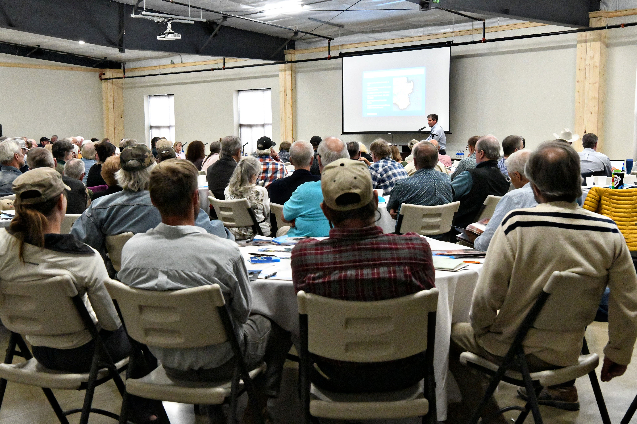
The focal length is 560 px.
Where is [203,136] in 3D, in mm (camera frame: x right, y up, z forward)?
(-3346, 2191, 16391)

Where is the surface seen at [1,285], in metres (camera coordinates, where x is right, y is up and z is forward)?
(-1.15, -0.27, 2.04)

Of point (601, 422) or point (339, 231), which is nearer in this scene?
point (339, 231)

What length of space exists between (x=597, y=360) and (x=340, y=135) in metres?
11.8

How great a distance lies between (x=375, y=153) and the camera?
229 inches

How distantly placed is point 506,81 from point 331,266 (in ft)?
33.1

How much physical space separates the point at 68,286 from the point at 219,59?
47.7 feet

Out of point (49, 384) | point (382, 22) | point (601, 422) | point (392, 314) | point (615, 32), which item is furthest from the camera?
point (382, 22)

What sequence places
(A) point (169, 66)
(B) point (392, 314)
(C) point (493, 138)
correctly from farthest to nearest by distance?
(A) point (169, 66)
(C) point (493, 138)
(B) point (392, 314)

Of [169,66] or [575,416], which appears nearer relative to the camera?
[575,416]

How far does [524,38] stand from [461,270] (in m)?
9.33

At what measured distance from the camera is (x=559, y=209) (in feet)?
6.39

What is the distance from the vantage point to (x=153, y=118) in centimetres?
1797

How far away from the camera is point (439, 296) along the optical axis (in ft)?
7.35

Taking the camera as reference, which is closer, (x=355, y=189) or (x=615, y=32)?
(x=355, y=189)

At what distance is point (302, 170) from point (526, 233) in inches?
103

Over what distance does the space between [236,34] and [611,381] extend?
1166 centimetres

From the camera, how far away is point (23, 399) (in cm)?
283

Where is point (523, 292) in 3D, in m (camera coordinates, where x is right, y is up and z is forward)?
(0.72, -0.28, 1.97)

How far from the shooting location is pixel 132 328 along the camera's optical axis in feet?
6.37

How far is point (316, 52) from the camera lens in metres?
13.8

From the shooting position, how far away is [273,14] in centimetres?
1055

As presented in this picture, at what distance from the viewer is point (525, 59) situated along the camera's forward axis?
10.6m
